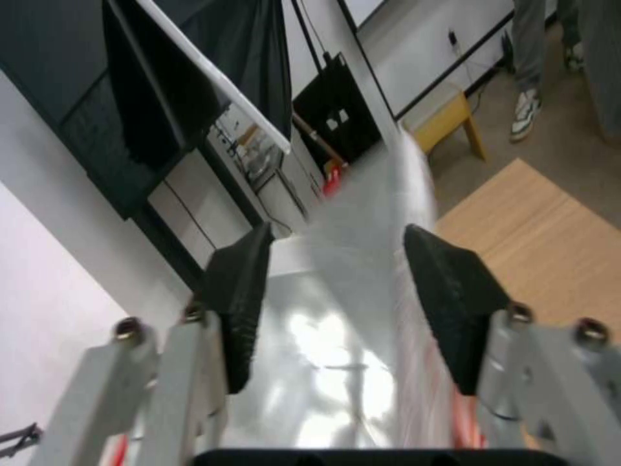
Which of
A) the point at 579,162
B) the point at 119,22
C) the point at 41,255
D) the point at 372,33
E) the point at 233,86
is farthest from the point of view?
the point at 372,33

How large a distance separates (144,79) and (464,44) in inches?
96.55

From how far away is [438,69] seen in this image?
2.523m

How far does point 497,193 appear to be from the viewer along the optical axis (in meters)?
0.577

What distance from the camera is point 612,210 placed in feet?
4.023

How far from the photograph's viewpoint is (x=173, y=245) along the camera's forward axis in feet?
2.779

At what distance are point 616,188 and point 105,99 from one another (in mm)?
1811

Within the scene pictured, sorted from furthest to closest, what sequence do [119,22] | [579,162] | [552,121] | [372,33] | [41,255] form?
[372,33]
[552,121]
[579,162]
[119,22]
[41,255]

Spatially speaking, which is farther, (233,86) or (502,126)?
(502,126)

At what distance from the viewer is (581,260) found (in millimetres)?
401

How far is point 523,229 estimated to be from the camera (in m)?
0.491

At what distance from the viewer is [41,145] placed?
2.460ft

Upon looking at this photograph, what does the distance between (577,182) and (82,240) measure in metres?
1.885

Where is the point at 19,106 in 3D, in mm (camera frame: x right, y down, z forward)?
(-707, -232, 748)

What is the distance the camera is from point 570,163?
4.897 ft

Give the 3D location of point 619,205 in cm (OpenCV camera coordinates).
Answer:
(121.3, -8.6, 122.0)

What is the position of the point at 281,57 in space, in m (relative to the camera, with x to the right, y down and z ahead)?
(-0.106, -0.459, 1.081)

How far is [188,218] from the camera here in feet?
3.473

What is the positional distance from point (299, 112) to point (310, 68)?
0.870 feet

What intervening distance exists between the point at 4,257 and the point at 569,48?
8.673 ft

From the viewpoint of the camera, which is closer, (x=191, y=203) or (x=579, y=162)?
(x=191, y=203)

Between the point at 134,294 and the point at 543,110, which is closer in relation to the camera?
the point at 134,294

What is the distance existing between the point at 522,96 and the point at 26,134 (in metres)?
2.289
